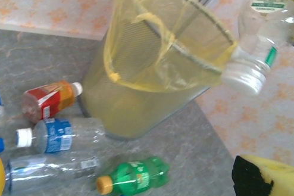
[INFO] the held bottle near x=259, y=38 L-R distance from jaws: 14.5 cm to the right
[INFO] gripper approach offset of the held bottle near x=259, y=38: 16.4 cm
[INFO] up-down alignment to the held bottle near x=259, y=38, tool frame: 0.8 cm up
